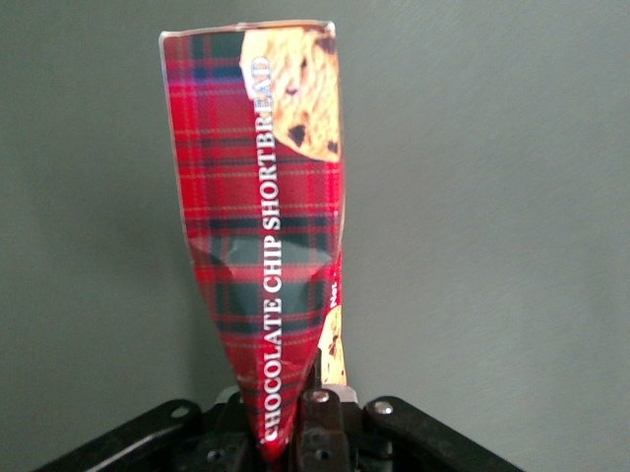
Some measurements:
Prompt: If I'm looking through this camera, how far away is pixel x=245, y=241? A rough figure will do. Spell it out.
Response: nine centimetres

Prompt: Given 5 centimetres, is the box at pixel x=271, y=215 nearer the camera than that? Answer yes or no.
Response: no

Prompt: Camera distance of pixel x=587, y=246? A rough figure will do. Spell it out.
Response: eighteen centimetres

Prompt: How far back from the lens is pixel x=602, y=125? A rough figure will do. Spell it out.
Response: seventeen centimetres

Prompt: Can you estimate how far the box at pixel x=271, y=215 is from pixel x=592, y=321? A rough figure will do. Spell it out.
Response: eighteen centimetres

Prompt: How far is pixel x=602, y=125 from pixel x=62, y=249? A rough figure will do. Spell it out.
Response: twenty-six centimetres

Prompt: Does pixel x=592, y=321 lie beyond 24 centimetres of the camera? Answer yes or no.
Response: no

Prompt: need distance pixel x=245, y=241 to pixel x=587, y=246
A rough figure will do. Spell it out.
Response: seventeen centimetres

